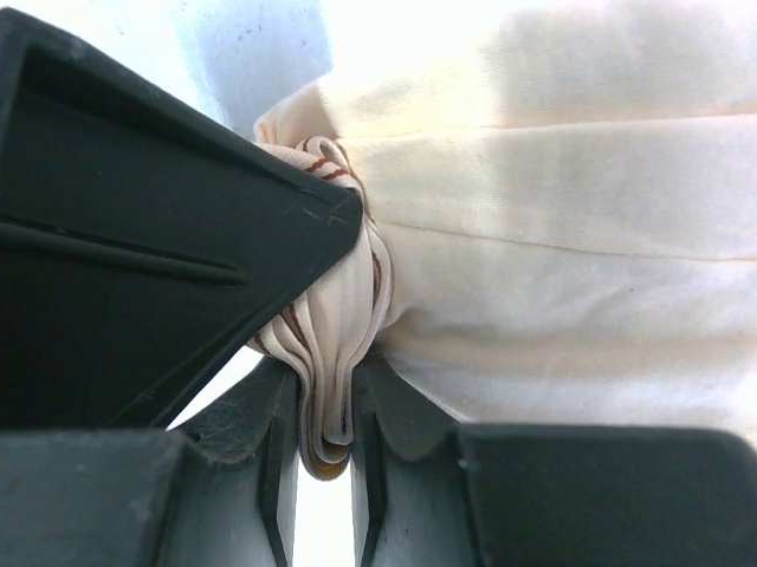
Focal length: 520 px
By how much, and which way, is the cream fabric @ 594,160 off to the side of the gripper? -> 50 mm right
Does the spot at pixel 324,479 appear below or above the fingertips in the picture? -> below
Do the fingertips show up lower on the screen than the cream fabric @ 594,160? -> yes
